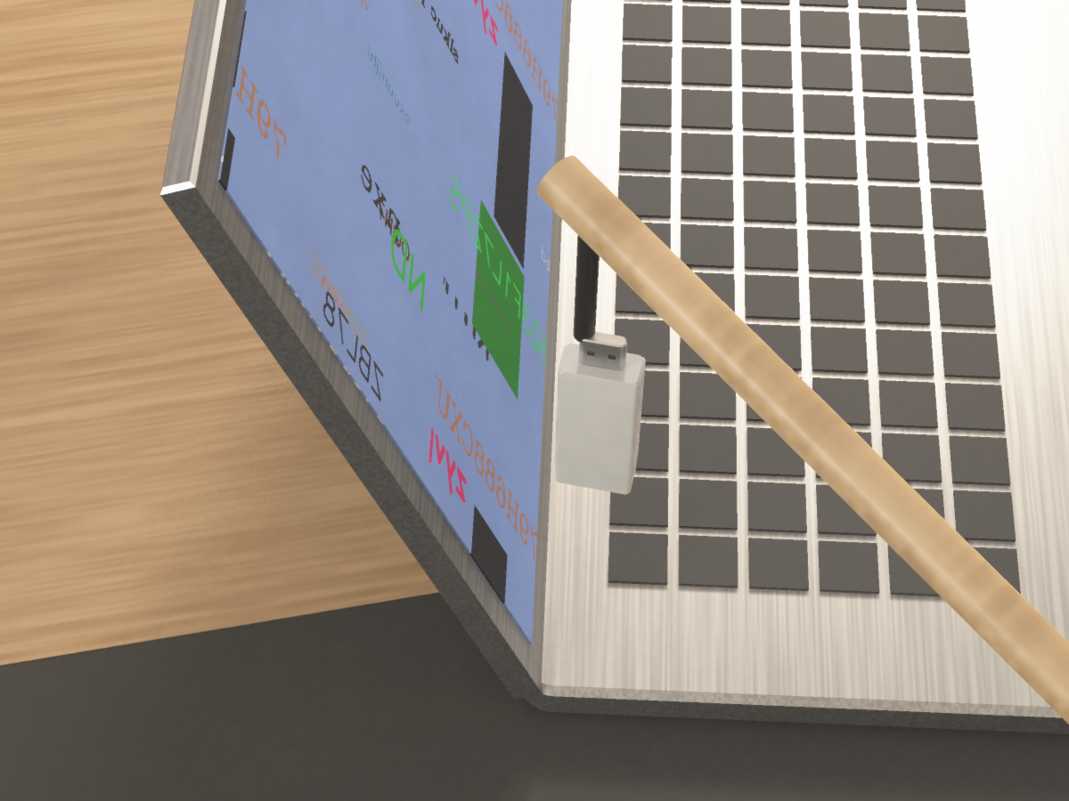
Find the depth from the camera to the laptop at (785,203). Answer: 76.9 centimetres
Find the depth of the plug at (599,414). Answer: 44.8 centimetres
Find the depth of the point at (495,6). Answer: 73.9 centimetres
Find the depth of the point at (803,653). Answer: 67.1 centimetres
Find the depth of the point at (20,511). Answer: 71.0 centimetres
